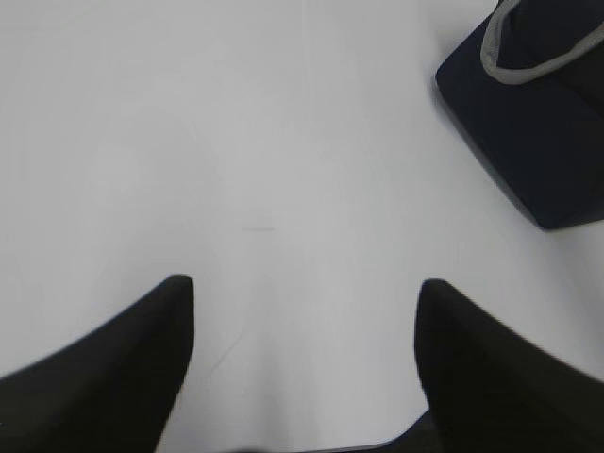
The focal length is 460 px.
What's the distance from my viewpoint to pixel x=394, y=121?
A) 43 in B) 10 in C) 21 in
Answer: C)
Which one is closer up, pixel x=318, y=330 or pixel x=381, y=195?
A) pixel x=318, y=330 B) pixel x=381, y=195
Answer: A)
Work out how far pixel x=528, y=57 is from the camera's viewpoint.
A) 16 in B) 43 in C) 69 in D) 26 in
Answer: A)
